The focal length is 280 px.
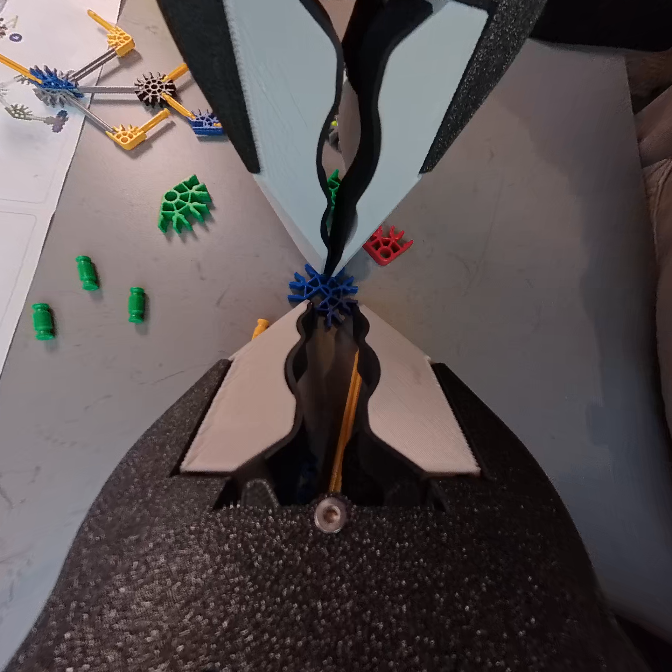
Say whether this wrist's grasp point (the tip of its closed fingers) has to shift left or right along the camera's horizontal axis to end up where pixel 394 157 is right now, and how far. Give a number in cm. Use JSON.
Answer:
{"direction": "right", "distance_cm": 2.0}

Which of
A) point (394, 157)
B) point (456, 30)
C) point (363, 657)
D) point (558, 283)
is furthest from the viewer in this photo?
point (558, 283)

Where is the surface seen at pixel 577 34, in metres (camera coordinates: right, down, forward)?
(0.191, -0.239, 0.223)

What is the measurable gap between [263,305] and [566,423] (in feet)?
0.580

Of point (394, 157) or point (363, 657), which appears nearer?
point (363, 657)

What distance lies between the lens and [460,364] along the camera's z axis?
156 mm

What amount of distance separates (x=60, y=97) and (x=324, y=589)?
0.865ft

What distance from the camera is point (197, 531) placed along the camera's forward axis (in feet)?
0.163

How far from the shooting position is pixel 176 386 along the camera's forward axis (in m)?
0.138

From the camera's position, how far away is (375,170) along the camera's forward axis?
97 mm

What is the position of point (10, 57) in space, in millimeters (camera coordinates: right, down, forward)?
(-196, -168, 170)

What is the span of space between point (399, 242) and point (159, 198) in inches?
5.53

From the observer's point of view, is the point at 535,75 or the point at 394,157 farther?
the point at 535,75

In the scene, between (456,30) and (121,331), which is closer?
(456,30)

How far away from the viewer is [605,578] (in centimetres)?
13.6

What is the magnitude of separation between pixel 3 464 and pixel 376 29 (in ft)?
0.694

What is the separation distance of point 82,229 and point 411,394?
0.187 metres

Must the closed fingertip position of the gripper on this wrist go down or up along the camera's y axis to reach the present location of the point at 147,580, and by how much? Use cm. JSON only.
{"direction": "down", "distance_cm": 5.2}

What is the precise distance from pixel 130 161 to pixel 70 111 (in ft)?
0.161

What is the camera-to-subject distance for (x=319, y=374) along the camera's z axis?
0.146 meters

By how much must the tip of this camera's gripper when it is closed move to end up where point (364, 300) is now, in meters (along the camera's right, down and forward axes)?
(0.016, -0.006, 0.006)

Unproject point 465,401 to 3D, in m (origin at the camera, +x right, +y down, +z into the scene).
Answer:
(0.037, 0.019, 0.081)

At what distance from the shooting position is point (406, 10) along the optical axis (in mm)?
69

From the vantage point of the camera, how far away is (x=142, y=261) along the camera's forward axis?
150 mm

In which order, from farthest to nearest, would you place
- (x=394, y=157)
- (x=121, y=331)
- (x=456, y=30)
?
(x=121, y=331), (x=394, y=157), (x=456, y=30)

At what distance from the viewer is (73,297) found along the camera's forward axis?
0.142m

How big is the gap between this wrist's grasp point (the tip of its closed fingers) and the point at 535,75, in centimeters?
24.7
